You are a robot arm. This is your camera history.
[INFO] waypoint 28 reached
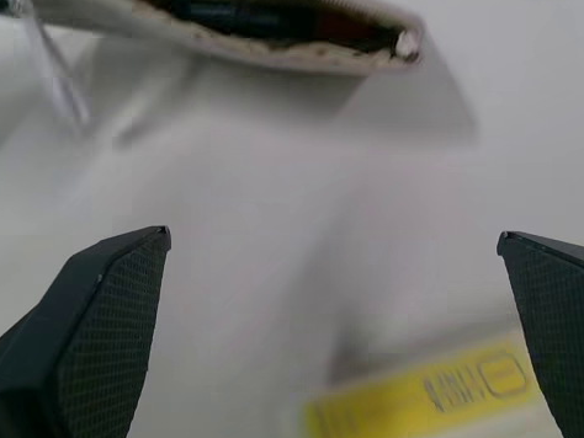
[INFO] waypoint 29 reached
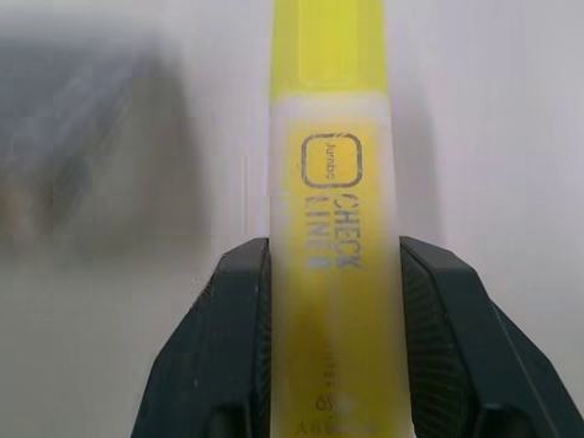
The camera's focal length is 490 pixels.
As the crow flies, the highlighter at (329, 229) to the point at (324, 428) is 3 cm.
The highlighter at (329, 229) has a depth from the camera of 9 cm.
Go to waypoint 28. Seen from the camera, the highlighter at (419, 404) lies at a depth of 14 cm.
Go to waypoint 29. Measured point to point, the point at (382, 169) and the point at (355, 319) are 3 cm apart.
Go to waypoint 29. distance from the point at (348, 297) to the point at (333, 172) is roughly 2 cm
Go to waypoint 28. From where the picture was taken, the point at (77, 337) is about 6 cm away.
